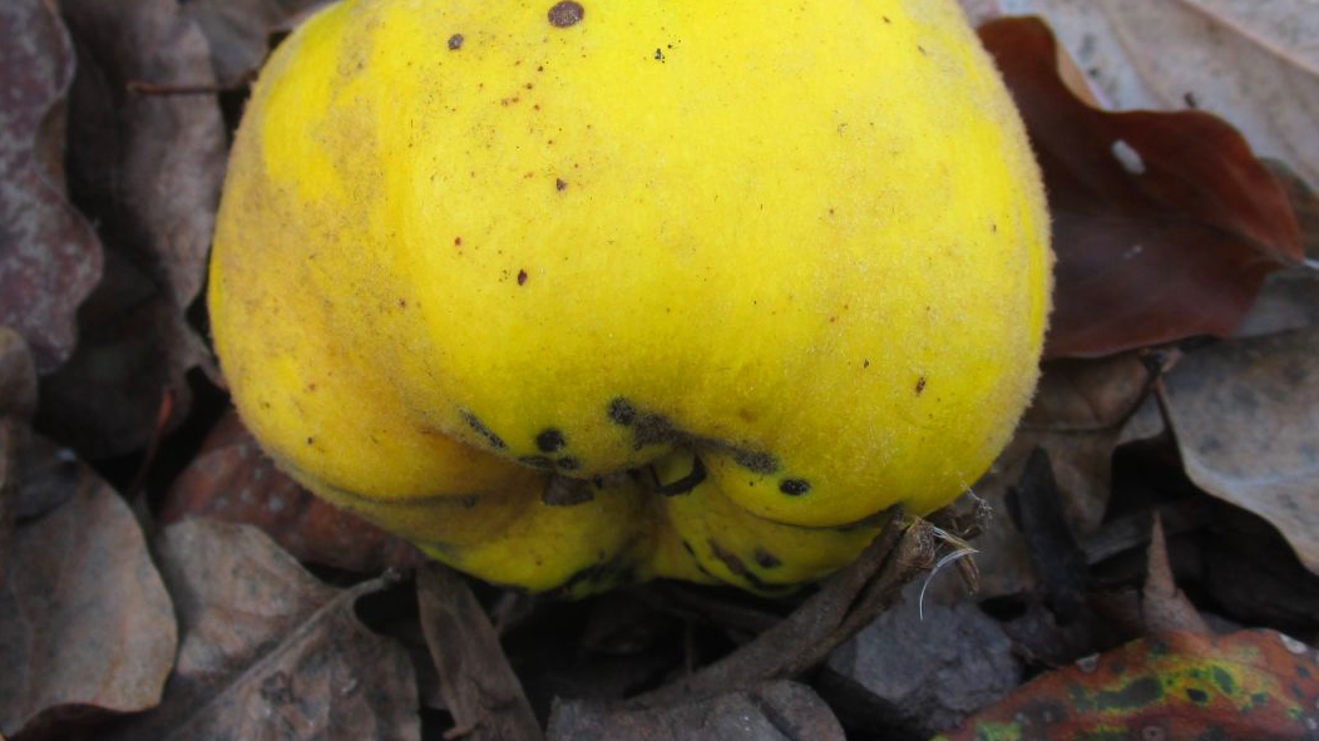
Q: which of the yellow quince fruit at x=638, y=240 and the surface at x=848, y=574 does the camera see from farther away
A: Comparing the surface at x=848, y=574 and the yellow quince fruit at x=638, y=240, the more distant object is the surface at x=848, y=574.
Q: Compute the depth of the surface at x=1016, y=519 in camera coordinates.
A: The estimated depth of the surface at x=1016, y=519 from the camera is 7.6in.
Q: Camera-to-surface at x=189, y=159 range?
A: From where the picture was taken, the surface at x=189, y=159 is about 8.6in away.
Q: Does the gap between the lens and the surface at x=1096, y=410 exceed 20in?
A: no
